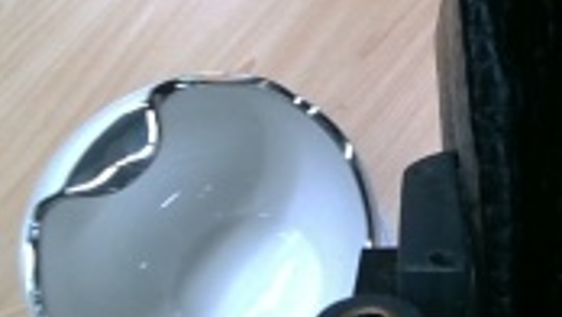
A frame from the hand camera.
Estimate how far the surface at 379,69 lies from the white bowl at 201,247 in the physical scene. Straight-line distance, the white bowl at 201,247 to the surface at 379,69: 5.6 inches.
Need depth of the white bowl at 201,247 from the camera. Seen from the camera, the white bowl at 201,247 lies at a depth of 13.7 inches.
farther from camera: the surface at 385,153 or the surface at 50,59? Looking at the surface at 385,153 and the surface at 50,59, the one further back is the surface at 50,59.
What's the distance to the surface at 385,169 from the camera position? From the viewpoint of this photo, the surface at 385,169 is 14.5 inches away.
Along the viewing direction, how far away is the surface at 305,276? Measured from the camera, the surface at 305,276 is 13.2 inches away.
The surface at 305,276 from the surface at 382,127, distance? Between the surface at 305,276 and the surface at 382,127, the distance is 3.8 inches.
